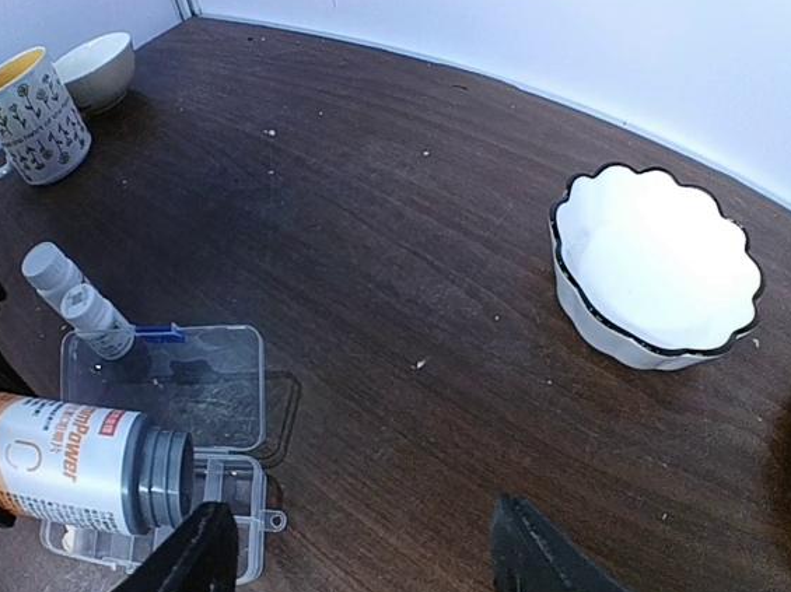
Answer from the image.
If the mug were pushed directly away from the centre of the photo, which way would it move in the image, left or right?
left
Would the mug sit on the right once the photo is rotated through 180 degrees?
yes
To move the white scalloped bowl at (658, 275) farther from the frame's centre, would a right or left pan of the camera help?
left
